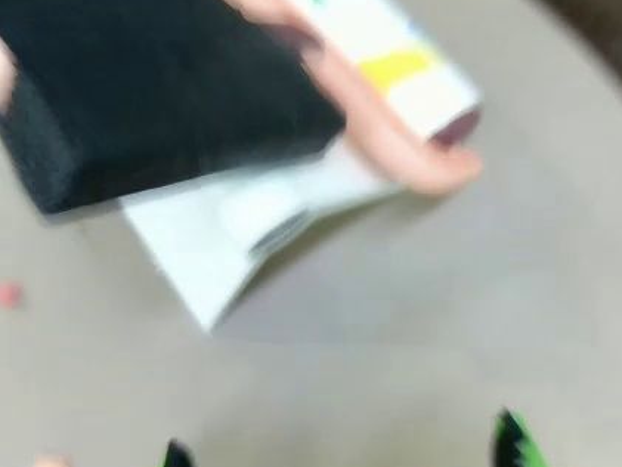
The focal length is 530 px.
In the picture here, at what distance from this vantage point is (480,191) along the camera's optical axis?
0.238m

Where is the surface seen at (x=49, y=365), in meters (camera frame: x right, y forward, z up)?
(-0.133, 0.243, -0.064)

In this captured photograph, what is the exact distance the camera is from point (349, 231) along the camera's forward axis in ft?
0.788

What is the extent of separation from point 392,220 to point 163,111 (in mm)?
150

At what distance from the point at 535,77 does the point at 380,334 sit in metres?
0.150

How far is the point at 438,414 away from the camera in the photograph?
0.222 meters

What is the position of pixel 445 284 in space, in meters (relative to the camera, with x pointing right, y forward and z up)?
(0.060, 0.232, -0.022)

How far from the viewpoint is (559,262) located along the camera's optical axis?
229 mm

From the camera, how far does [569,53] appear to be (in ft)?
0.810

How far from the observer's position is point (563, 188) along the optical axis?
23.5cm

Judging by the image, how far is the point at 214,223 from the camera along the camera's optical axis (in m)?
0.191

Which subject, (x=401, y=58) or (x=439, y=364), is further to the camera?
(x=439, y=364)

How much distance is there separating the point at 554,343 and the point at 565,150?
0.304ft

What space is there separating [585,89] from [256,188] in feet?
0.625

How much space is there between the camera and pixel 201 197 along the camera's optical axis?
0.193m

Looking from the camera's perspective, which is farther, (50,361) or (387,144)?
(50,361)

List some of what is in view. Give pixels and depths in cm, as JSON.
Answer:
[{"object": "black block", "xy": [141, 86], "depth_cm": 10.8}]

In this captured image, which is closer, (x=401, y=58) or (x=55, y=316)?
(x=401, y=58)
